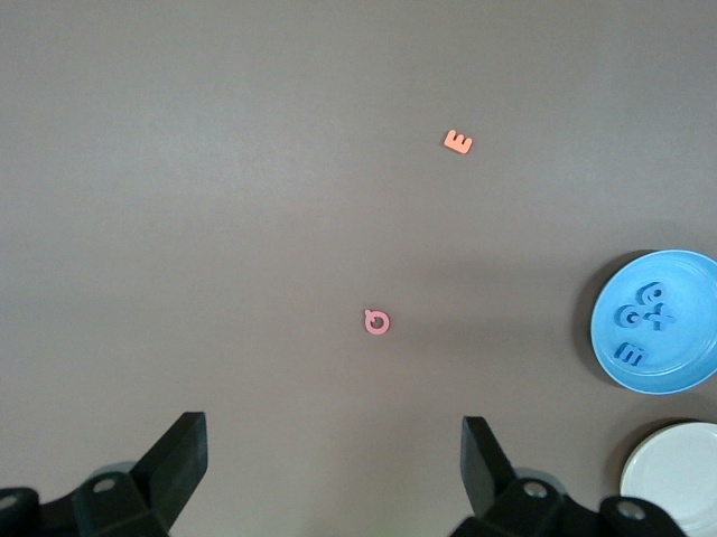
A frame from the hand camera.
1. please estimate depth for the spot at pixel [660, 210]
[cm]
56.9 centimeters
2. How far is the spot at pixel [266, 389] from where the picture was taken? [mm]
613 millimeters
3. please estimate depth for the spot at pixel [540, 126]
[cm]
55.3 centimeters
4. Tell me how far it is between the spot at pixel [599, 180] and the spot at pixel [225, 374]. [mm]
569 millimeters
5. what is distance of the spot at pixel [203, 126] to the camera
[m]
0.556 meters
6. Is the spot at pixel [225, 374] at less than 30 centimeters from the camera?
no
